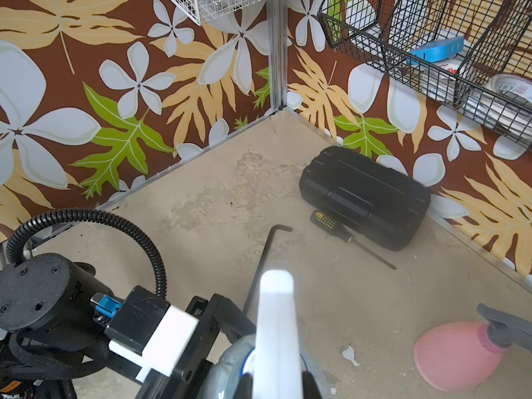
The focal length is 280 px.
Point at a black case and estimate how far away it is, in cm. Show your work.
Location: (373, 198)
Edge pixels: (310, 164), (419, 225)
Apparent span = sqrt((419 - 310)^2 + (225 - 164)^2) = 125 px
Physical span ≈ 24.1 cm
Depth = focal length * physical span / apparent span = 280 * 24.1 / 125 = 54.0 cm
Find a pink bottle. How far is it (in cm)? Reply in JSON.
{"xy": [459, 352], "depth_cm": 36.2}
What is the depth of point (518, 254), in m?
0.530
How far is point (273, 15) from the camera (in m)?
0.677
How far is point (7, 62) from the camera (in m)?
0.442
